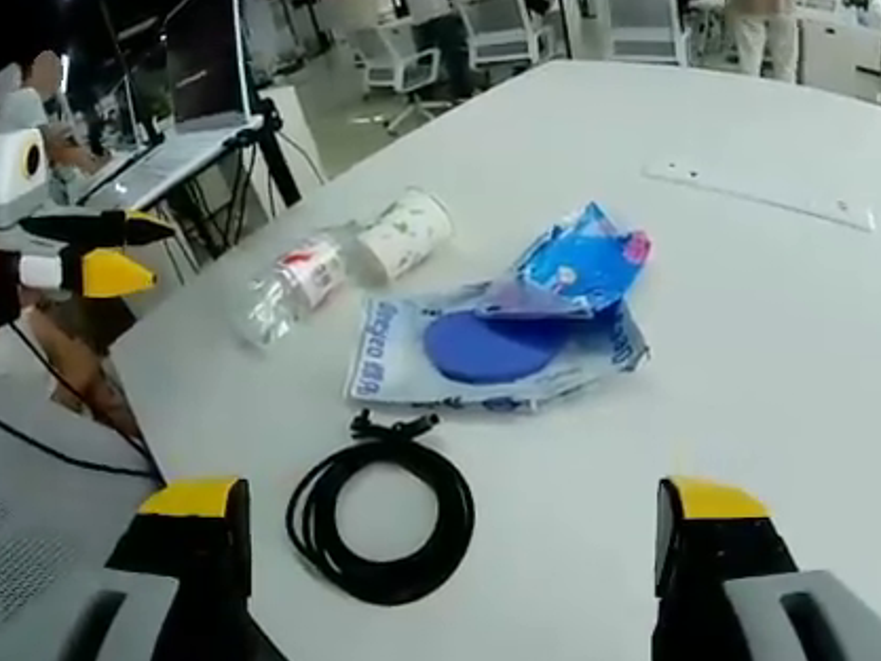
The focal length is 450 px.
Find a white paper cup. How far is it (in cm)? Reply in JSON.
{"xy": [413, 224], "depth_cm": 40.4}
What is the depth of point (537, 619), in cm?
17.3
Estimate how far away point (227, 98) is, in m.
0.541
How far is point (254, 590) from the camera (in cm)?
20.9
